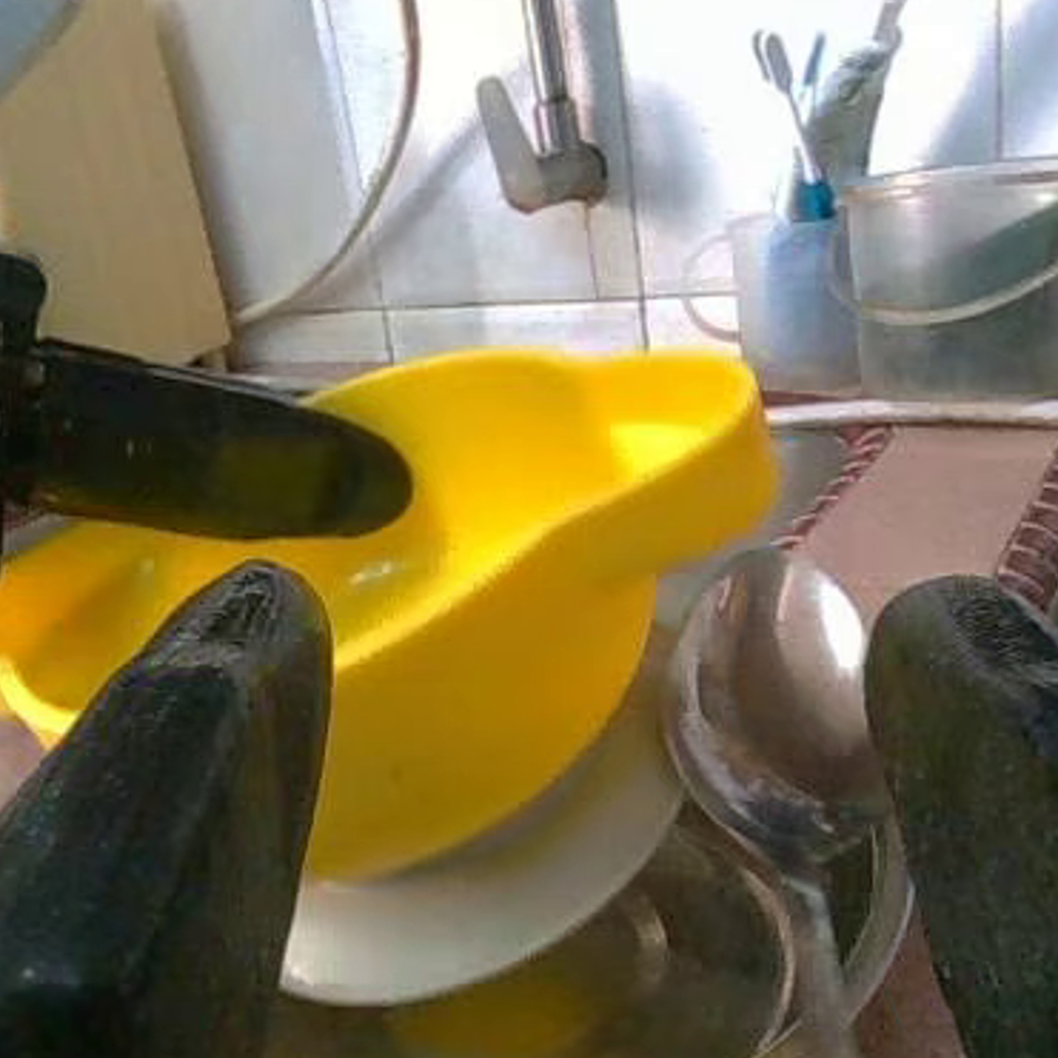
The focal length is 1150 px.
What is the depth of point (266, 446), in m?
0.219
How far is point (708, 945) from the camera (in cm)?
21.1
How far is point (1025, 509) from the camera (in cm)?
38.3
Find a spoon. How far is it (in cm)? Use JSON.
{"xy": [757, 757], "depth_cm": 18.9}
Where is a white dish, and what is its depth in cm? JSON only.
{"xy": [426, 931], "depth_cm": 17.8}
